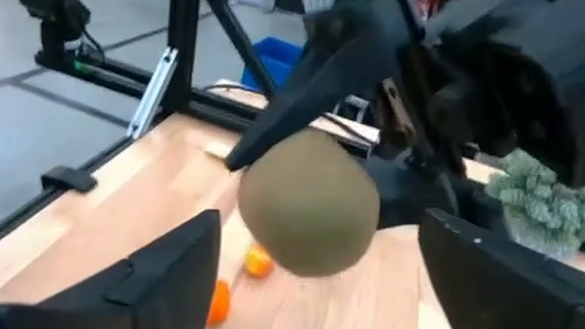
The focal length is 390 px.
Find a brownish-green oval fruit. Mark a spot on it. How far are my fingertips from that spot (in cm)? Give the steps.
Where the fingertips would meet: at (319, 223), depth ≈ 10.9 cm
Brownish-green oval fruit: at (307, 189), depth ≈ 12.5 cm
Forward = object depth - fingertip depth = 12.5 - 10.9 = 1.6 cm
Right of the fingertips ≈ -0.2 cm
Down from the fingertips ≈ -0.8 cm
Distance = sqrt(forward^2 + right^2 + down^2) = sqrt(1.6^2 + (-0.2)^2 + (-0.8)^2) = 1.8 cm
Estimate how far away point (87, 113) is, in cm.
217.7
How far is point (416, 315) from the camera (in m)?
0.413
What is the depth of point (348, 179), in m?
0.131
